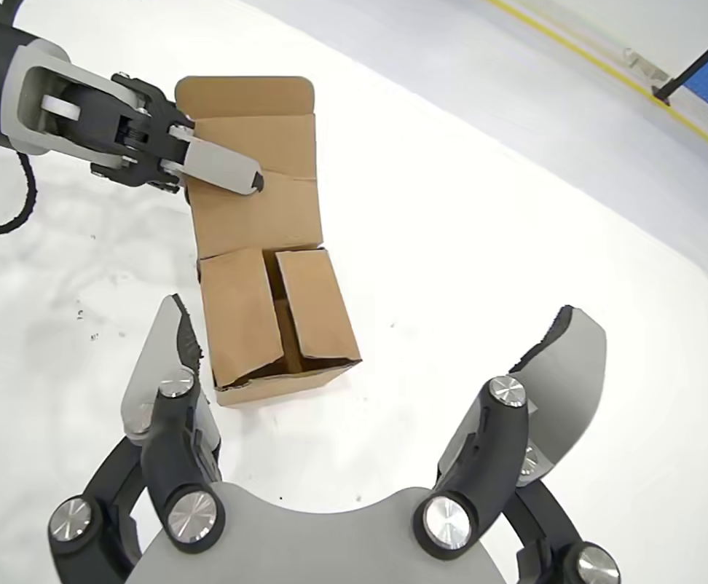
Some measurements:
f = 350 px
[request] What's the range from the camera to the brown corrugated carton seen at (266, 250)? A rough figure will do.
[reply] about 22cm
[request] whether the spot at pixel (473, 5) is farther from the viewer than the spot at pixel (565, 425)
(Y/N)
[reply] Y
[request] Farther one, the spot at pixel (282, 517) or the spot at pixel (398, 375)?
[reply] the spot at pixel (398, 375)
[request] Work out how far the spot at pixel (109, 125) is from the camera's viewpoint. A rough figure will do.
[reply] about 15cm
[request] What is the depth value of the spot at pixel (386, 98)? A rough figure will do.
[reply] about 44cm
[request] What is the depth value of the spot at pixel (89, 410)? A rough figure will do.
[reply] about 22cm
